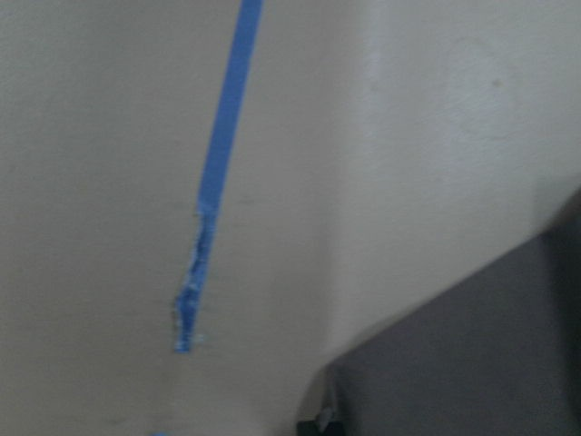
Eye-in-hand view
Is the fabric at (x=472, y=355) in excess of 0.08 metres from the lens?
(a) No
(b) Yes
(b)
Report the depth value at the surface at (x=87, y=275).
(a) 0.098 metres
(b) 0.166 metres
(b)
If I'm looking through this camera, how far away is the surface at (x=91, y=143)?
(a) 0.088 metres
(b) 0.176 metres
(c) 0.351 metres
(b)
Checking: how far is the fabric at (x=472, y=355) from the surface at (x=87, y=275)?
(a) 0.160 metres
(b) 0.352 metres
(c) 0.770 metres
(a)
